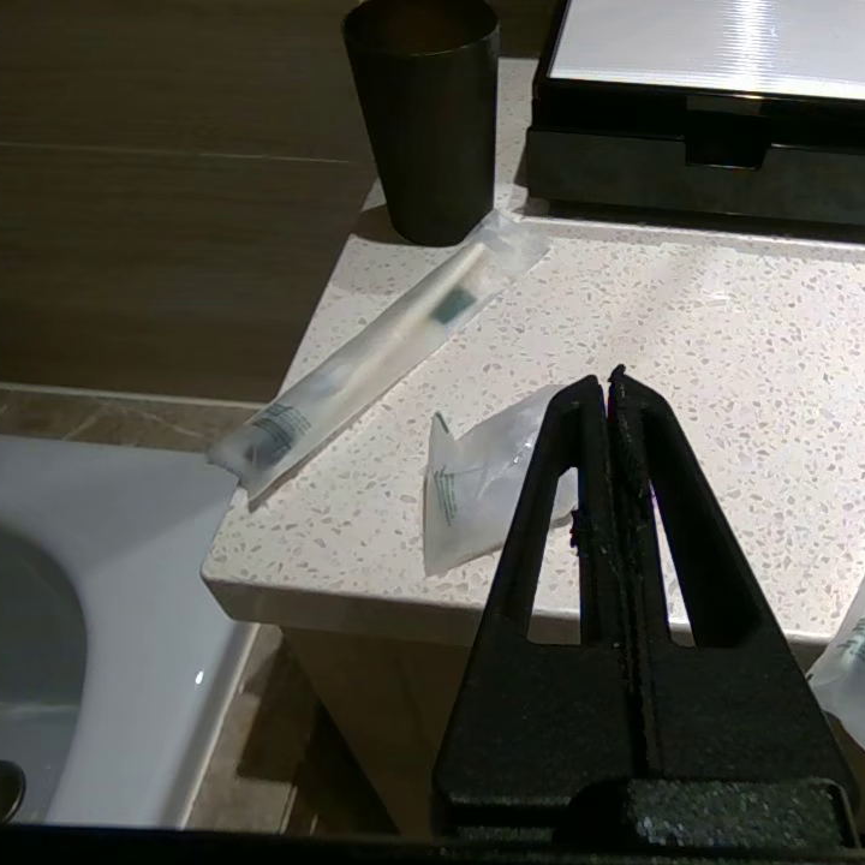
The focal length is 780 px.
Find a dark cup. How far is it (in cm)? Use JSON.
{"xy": [430, 157], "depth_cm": 39.3}
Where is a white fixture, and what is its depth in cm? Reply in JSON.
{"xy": [25, 644], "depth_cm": 79.6}
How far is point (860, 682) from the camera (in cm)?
26.7
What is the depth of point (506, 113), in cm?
53.6
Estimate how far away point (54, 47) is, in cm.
46.2
